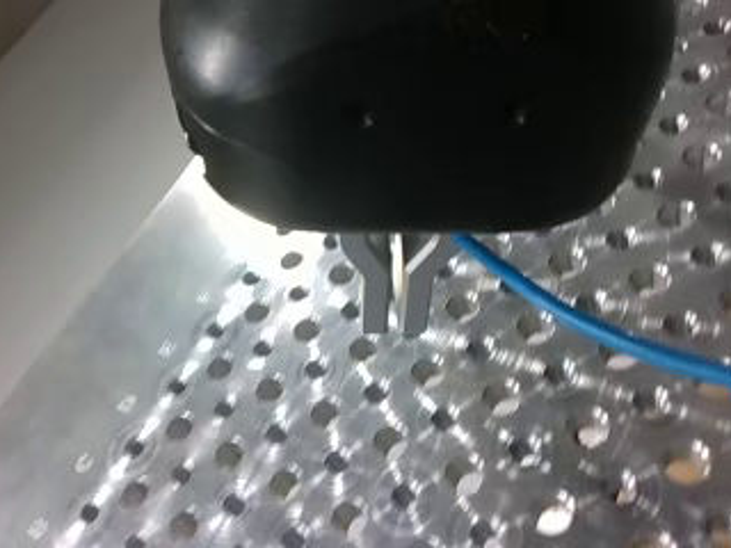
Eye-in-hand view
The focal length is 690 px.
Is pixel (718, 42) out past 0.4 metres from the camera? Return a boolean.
false
